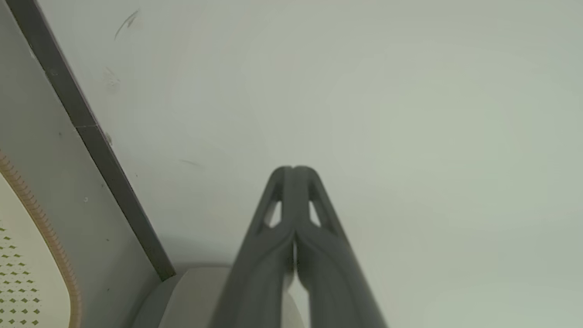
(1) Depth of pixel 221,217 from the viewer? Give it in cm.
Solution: Depth: 75.2 centimetres.
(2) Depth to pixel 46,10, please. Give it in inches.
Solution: That's 19.5 inches.
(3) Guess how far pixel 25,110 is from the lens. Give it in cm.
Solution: 53.7 centimetres, roughly.
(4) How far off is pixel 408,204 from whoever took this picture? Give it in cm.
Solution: It's about 68.1 centimetres away.
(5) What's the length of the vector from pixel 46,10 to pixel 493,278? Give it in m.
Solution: They're about 0.914 metres apart.
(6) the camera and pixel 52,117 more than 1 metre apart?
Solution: no
